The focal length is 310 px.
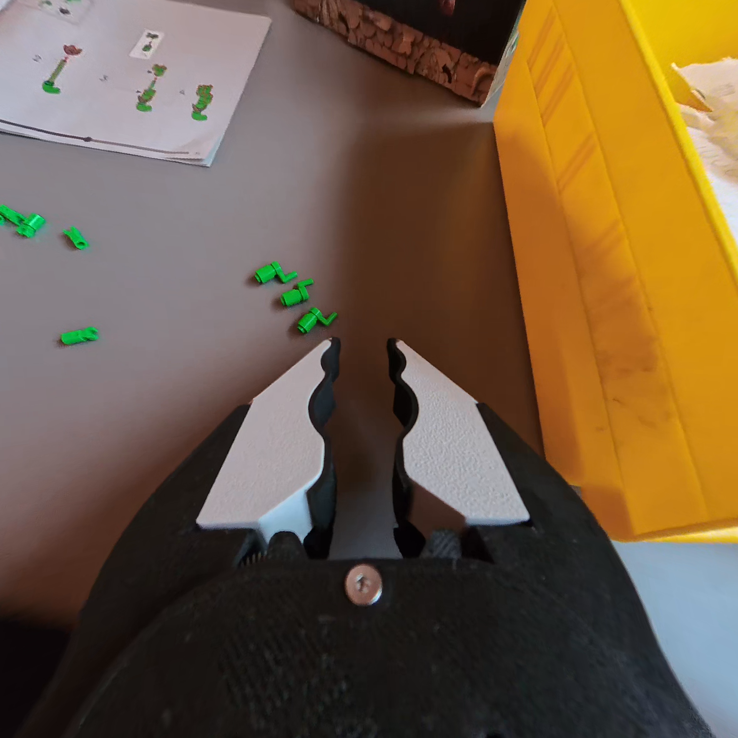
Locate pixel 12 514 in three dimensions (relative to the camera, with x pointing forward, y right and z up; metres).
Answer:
(0.133, -0.153, -0.062)

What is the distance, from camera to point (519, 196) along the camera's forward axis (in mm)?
190

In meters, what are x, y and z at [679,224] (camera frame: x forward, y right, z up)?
(0.088, 0.088, 0.041)

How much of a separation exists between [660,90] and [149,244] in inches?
9.26

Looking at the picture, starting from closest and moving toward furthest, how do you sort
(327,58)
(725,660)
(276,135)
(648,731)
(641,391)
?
(648,731) < (641,391) < (725,660) < (276,135) < (327,58)

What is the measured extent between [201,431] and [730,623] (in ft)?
0.843

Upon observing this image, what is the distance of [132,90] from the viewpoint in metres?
0.223

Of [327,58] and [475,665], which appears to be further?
[327,58]

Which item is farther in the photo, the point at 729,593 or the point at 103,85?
the point at 103,85

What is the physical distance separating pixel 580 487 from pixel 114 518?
0.199 meters

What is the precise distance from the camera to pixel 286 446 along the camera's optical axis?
0.264 ft

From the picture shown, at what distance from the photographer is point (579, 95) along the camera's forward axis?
0.441ft

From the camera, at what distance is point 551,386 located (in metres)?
0.151

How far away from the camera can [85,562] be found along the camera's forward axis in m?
0.129

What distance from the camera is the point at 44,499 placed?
5.35 inches

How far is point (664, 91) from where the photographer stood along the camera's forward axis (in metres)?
0.094

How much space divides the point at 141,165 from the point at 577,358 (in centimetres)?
27.8
